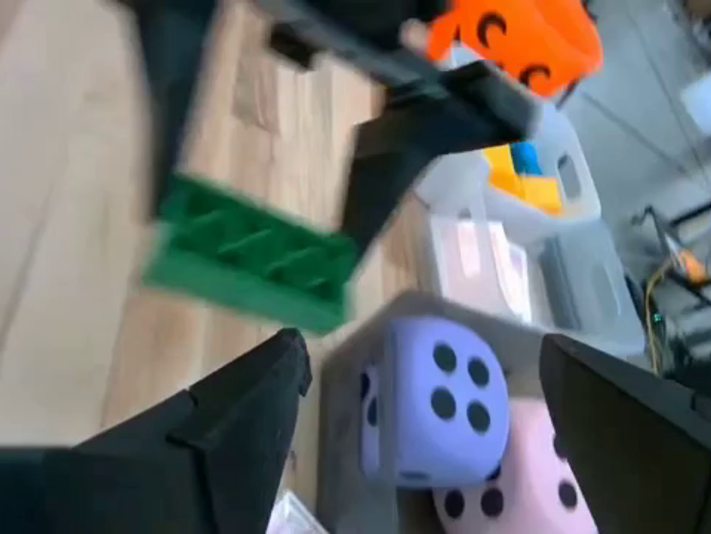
Query: how much further forward from the jaw tips to the purple die at pixel (452, 402)
I need it in cm. Round it.
Result: 11 cm.
Query: Measure how far the pink die at pixel (528, 502) sits above or below the gripper's centerline in the wrist view. I need it in cm. Round it.
Result: Down 15 cm.
Query: In the wrist-mounted camera's picture, how far above or below the tool's aim does the purple die at pixel (452, 402) appear in cm? Round it.
Result: Down 10 cm.
Query: How far should the hand move laterally to line up with the pink die at pixel (528, 502) in cm? Round it.
Result: Right 7 cm.
Query: Shift needed to aim at the green block, excluding any forward motion in cm? Round it.
Result: Left 5 cm and up 1 cm.
